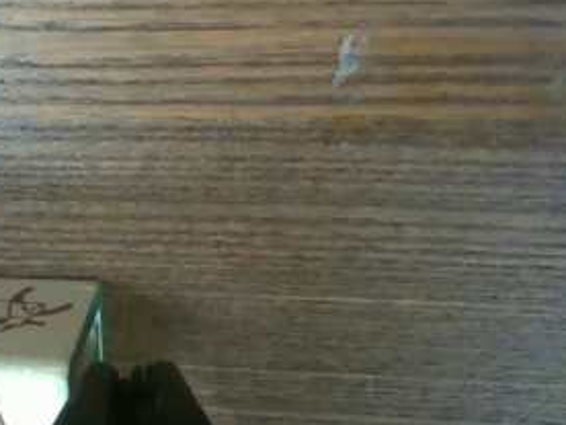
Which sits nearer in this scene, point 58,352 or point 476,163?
point 58,352

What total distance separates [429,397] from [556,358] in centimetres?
2.2

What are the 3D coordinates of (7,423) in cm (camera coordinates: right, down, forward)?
(-3.8, 3.0, 9.0)

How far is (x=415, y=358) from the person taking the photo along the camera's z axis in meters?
0.13

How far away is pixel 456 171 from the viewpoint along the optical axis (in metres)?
0.12

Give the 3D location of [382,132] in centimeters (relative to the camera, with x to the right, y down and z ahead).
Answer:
(1.5, -1.3, 11.1)

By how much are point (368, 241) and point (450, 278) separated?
0.050ft

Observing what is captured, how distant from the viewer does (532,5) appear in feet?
0.35

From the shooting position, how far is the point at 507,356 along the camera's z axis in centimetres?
12.7

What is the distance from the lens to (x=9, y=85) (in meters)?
0.10

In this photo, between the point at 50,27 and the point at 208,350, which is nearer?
the point at 50,27

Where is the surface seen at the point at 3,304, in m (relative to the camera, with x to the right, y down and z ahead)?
(-0.045, 0.015, 0.103)

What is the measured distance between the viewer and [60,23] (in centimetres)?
10.1

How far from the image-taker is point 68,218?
0.367ft

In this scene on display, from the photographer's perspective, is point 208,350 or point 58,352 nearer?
point 58,352

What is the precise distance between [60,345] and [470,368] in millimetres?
72

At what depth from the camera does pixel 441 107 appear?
11.1 cm

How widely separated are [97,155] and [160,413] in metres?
0.05

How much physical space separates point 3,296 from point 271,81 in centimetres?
5.7

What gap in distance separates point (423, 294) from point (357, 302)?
1.1cm

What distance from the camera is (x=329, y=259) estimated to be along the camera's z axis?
11.8 cm
